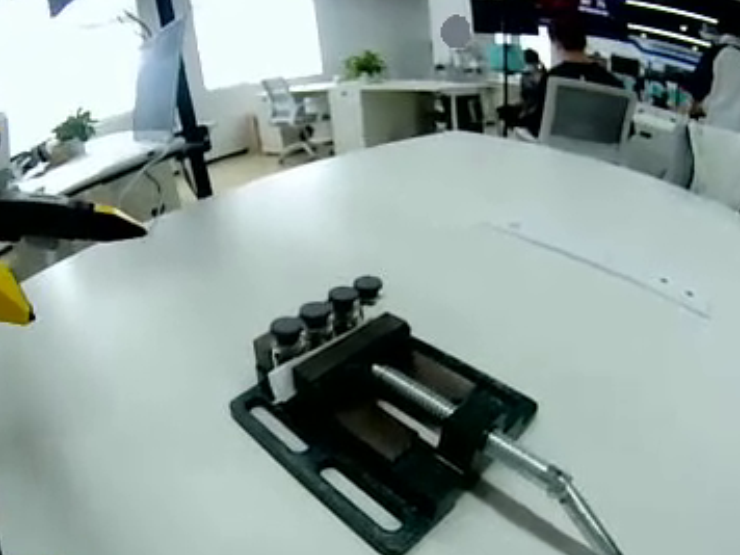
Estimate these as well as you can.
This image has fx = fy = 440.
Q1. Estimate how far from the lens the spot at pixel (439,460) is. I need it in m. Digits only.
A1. 0.213

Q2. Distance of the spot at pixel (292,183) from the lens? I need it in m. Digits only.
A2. 0.738

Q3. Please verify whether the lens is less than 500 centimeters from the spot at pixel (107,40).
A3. Yes.

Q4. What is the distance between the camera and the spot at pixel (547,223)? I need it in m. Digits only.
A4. 0.522

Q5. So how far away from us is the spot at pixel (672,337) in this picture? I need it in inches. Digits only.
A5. 12.3

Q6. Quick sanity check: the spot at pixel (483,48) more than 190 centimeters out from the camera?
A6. Yes.

